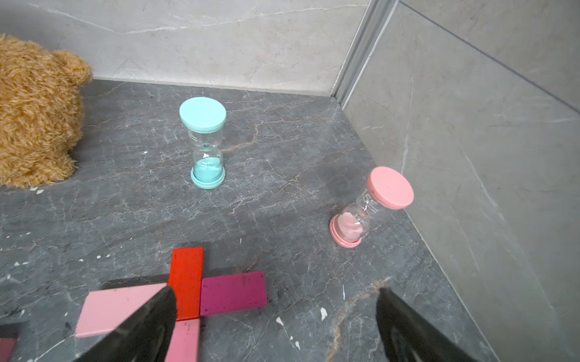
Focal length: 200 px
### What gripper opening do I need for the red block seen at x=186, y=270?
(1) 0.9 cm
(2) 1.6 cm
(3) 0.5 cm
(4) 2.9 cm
(4)

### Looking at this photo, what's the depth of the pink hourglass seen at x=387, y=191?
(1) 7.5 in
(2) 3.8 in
(1)

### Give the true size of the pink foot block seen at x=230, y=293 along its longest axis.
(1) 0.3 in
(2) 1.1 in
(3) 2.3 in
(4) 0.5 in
(3)

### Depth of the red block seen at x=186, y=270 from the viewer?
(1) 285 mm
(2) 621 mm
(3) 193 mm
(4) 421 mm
(3)

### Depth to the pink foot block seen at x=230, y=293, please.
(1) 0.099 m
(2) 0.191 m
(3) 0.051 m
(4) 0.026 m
(2)

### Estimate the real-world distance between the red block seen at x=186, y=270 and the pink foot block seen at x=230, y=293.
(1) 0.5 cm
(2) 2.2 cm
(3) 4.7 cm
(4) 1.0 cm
(3)

